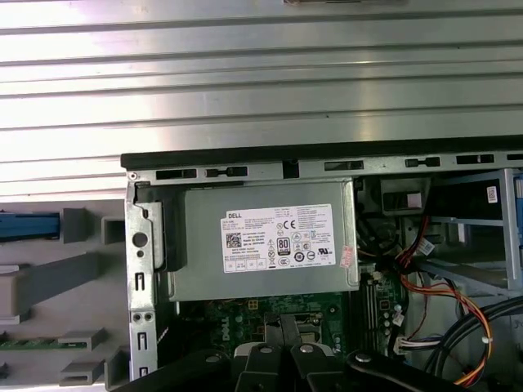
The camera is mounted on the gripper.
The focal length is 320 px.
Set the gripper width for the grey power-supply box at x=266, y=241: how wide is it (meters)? ~0.076 m.
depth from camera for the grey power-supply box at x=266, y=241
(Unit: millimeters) ~223 mm.
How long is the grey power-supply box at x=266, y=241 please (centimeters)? ~11.6 cm.
